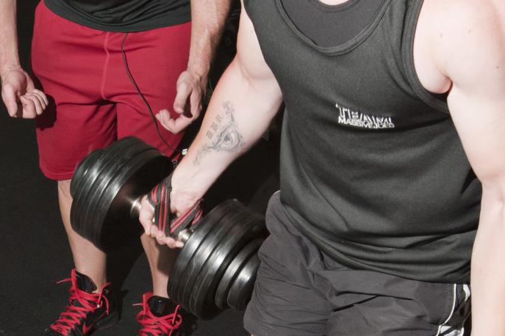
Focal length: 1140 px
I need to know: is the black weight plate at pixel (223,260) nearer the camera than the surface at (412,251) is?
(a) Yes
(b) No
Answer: b
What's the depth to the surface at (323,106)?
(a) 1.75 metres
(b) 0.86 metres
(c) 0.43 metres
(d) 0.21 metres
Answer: a
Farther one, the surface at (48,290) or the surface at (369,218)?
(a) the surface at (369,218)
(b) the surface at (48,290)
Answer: b
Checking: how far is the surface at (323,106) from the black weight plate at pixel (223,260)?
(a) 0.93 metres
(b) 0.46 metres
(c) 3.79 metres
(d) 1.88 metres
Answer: b
